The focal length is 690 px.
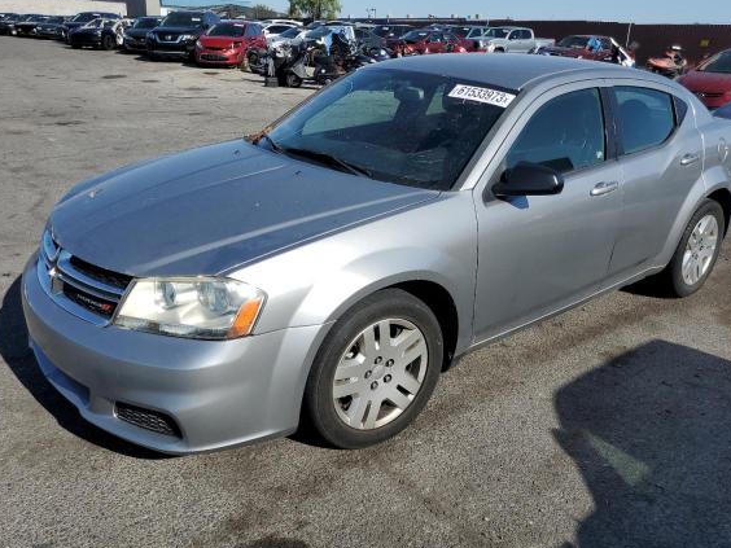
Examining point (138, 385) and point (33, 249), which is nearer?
point (138, 385)

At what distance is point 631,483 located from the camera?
9.43ft

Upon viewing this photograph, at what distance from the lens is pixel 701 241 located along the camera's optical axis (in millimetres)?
4786

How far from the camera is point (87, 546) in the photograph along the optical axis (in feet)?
7.93

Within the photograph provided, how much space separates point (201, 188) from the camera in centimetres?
325

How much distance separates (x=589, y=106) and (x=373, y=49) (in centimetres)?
2043

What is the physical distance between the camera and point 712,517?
2.70 m

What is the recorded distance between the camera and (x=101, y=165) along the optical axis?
8129 millimetres

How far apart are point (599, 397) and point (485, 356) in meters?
0.67

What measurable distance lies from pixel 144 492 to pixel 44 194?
16.1ft

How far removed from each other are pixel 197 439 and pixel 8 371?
153 cm

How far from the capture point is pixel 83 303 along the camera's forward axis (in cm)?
273

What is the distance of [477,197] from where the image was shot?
314 centimetres

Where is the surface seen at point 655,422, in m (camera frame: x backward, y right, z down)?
(-3.35, 1.40, 0.72)

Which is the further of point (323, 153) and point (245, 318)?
point (323, 153)

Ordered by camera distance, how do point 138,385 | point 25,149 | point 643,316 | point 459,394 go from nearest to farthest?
1. point 138,385
2. point 459,394
3. point 643,316
4. point 25,149

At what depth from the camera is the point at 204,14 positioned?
25.3m

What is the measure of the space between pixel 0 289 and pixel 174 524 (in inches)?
104

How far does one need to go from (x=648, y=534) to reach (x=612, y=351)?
5.25ft

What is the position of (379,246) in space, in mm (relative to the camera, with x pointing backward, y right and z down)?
(-2774, 55, -110)

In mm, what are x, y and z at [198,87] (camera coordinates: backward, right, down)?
(-17519, -4257, -4772)

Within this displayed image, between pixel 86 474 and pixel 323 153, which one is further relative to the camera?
pixel 323 153

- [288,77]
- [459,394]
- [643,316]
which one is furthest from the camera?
[288,77]
